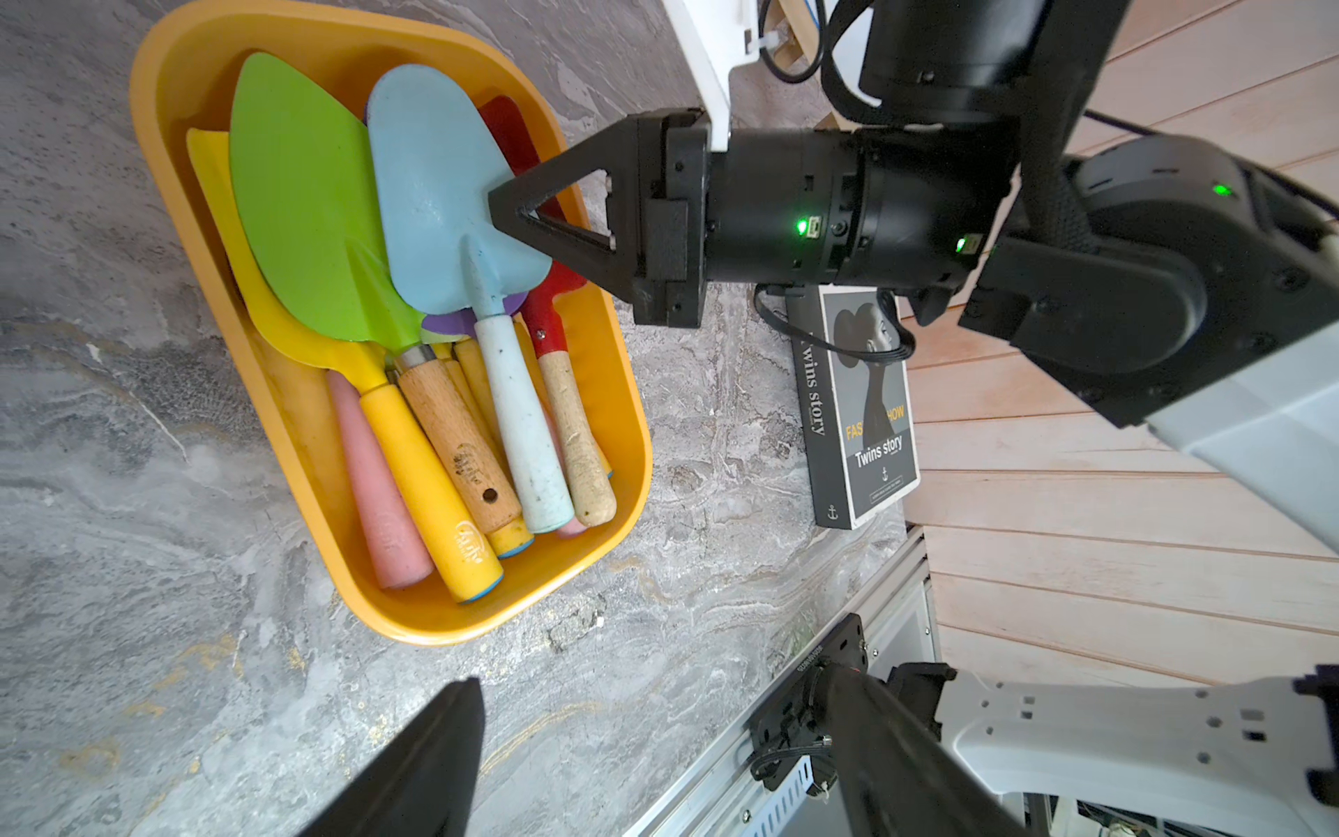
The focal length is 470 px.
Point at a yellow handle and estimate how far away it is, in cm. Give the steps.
Location: (457, 545)
Edges: (375, 389), (483, 594)
Size in the image = √((483 − 375)² + (594 − 389)²) = 232 px
True size ≈ 9.9 cm
Distance from the camera = focal length × true size ÷ size in the image = 470 × 9.9 ÷ 232 = 20.1 cm
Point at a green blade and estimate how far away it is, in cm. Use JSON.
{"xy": [304, 181], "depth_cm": 17.9}
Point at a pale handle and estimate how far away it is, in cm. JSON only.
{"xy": [537, 472], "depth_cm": 23.0}
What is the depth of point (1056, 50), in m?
0.125
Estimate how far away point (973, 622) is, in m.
0.658
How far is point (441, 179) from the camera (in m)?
0.199
